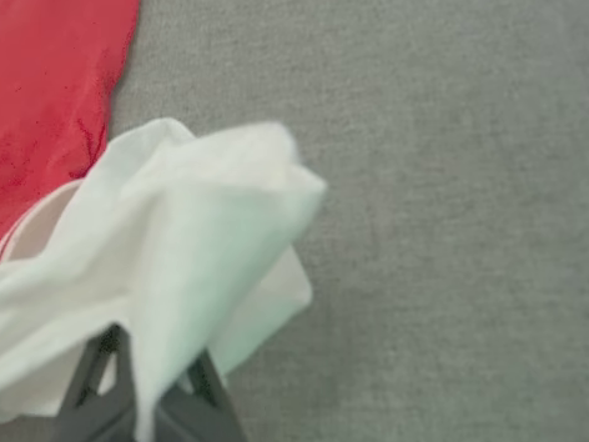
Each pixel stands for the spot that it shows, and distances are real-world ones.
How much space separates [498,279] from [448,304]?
14 mm

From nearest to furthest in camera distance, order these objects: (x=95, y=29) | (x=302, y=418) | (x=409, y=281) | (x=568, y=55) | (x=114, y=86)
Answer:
(x=302, y=418) → (x=409, y=281) → (x=568, y=55) → (x=114, y=86) → (x=95, y=29)

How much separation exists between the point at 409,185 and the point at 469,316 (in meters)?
0.044

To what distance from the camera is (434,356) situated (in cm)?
15.5

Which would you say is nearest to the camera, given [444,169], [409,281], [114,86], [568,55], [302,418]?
[302,418]

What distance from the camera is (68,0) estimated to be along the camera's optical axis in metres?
0.282

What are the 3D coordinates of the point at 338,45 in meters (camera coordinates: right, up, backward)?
(0.014, 0.062, -0.234)

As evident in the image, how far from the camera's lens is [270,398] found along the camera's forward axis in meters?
0.150

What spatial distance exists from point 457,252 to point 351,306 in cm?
3.1

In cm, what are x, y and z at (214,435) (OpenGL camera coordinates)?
(-0.9, -2.6, -7.2)

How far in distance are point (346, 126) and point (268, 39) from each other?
0.060 metres

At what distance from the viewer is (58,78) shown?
9.32 inches

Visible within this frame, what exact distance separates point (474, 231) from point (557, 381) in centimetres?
4.4

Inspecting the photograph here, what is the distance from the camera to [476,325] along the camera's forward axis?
6.27 inches

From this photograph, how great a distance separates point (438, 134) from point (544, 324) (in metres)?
0.066

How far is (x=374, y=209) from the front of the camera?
0.603 ft

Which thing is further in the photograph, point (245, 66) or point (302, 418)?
point (245, 66)

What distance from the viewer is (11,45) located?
26.2 cm

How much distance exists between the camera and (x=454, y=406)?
0.482ft

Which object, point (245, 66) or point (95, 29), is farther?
point (95, 29)

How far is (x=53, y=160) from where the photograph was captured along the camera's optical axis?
20.5 centimetres

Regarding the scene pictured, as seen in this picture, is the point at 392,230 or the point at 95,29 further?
the point at 95,29

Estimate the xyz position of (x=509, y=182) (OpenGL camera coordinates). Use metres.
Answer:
(0.056, 0.010, -0.185)
